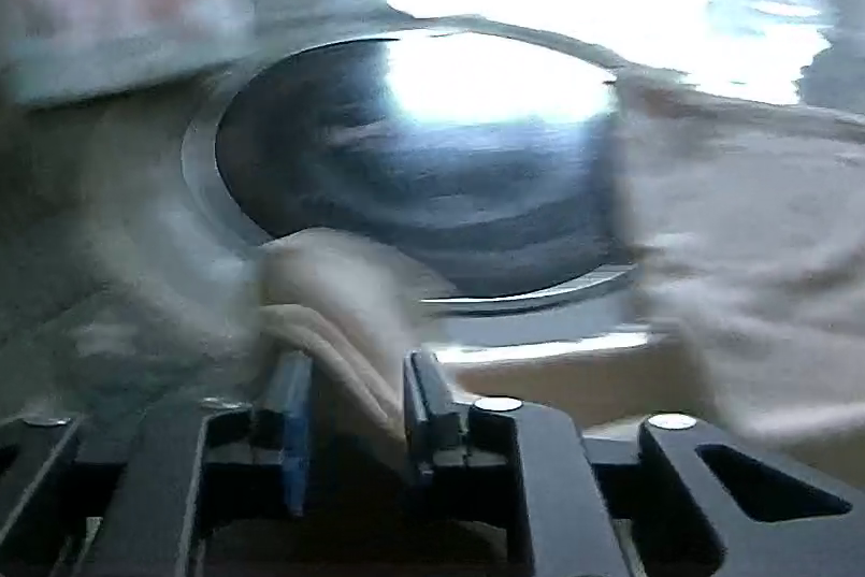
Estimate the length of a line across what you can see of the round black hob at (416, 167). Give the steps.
True span ≈ 18.6 cm
Opposite edges: (217, 174), (616, 161)
Span in pixels = √((616 − 217)² + (174 − 161)²) = 399 px
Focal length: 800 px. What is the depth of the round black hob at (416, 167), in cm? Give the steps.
Distance from the camera = focal length × true span ÷ span in pixels = 800 × 18.6 ÷ 399 = 37.3 cm
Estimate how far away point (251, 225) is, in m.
0.319
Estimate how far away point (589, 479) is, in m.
0.082
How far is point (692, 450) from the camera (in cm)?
8.5
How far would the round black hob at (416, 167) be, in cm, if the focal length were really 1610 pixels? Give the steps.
Distance from the camera = focal length × true span ÷ span in pixels = 1610 × 18.6 ÷ 399 = 75.1 cm
